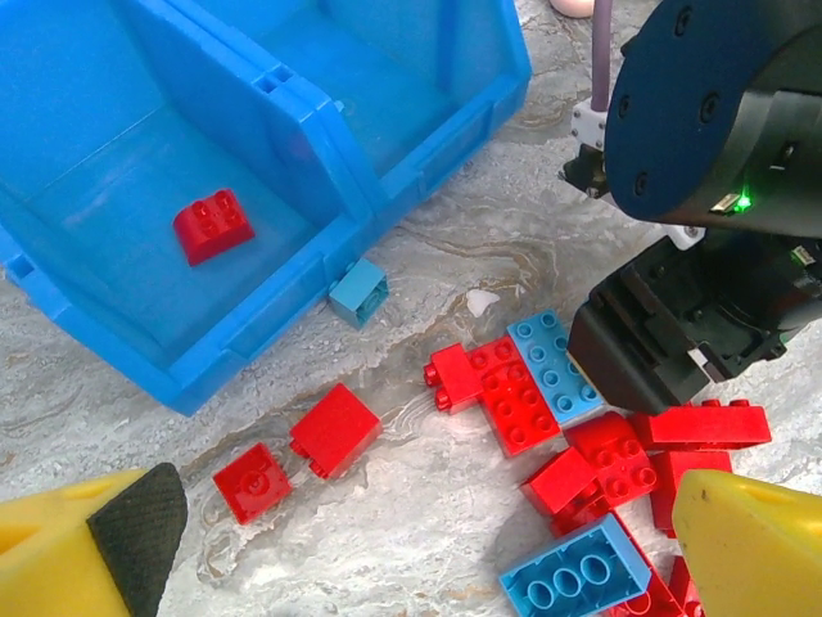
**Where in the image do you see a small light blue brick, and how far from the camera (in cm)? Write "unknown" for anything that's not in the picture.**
<358, 291>, 30.1 cm

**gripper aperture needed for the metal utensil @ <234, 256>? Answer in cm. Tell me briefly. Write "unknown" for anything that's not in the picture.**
unknown

